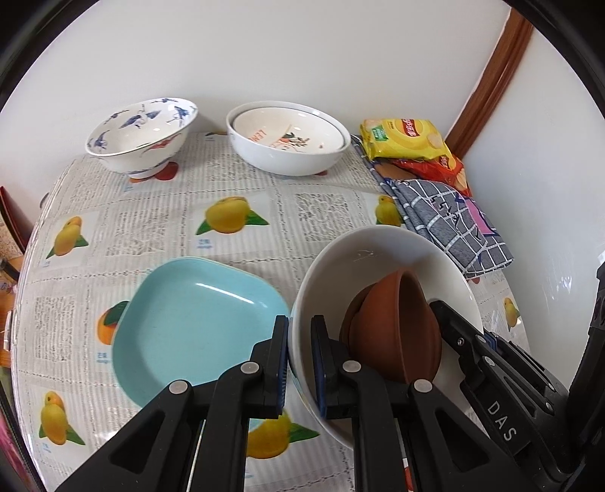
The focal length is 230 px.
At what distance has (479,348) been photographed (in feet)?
0.292

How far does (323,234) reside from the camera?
11.74 inches

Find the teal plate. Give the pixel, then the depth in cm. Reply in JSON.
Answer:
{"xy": [189, 321], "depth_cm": 19.3}

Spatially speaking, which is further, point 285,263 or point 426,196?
point 426,196

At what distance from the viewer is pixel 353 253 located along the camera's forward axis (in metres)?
0.126

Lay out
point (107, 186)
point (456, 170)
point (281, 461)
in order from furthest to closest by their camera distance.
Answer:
point (456, 170)
point (107, 186)
point (281, 461)

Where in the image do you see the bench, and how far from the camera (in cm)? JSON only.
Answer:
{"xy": [159, 226], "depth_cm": 24.6}

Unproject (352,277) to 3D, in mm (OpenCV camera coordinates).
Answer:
(30, 8, 130)

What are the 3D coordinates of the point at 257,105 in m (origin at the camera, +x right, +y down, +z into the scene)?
(-0.075, -0.283, 0.344)

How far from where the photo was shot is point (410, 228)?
33.9 centimetres

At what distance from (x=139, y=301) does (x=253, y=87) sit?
398 mm

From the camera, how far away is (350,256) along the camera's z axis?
126 millimetres

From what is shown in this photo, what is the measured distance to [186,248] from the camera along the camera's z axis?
0.788 ft

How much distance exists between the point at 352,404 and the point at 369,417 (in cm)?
1.2

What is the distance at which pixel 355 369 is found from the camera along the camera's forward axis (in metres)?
0.075

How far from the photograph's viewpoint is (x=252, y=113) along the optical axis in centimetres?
34.1

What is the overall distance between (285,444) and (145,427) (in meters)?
0.171

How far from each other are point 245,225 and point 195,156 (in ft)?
0.585

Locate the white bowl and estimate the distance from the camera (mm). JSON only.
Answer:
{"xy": [381, 249], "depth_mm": 133}

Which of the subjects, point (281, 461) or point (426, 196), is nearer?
point (281, 461)
